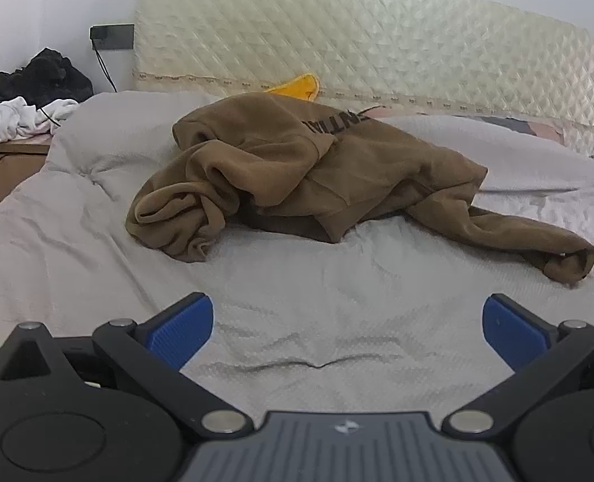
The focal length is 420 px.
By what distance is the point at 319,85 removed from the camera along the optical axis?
1.172 m

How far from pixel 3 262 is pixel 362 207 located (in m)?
0.611

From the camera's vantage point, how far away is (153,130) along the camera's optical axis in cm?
92.3

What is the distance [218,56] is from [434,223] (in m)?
0.821

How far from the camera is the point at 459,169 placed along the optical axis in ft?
2.470

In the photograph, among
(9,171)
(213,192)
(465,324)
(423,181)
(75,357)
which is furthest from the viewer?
(9,171)

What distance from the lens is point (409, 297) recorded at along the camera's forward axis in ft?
1.856

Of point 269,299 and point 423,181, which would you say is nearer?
point 269,299

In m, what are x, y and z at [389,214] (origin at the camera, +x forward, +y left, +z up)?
(0.785, -0.176, 0.050)

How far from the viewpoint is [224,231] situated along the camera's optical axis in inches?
27.35

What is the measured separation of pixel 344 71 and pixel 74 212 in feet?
2.757

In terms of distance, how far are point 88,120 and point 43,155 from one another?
17.5 centimetres

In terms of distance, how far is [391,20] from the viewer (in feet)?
3.546

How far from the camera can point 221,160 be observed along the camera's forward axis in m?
0.614

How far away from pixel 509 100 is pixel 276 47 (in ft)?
2.468

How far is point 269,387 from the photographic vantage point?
1.380 ft

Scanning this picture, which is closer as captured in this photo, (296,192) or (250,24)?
(296,192)

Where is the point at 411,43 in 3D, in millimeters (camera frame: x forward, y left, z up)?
(1108, -328, 583)

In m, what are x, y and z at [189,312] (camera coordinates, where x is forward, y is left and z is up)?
(0.130, 0.034, -0.023)

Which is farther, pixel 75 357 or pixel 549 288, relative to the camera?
pixel 549 288

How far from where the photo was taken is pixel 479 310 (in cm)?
54.0

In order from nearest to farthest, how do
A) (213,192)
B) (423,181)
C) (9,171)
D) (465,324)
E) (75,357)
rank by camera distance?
1. (75,357)
2. (465,324)
3. (213,192)
4. (423,181)
5. (9,171)

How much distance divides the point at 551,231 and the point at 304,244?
42.2 centimetres
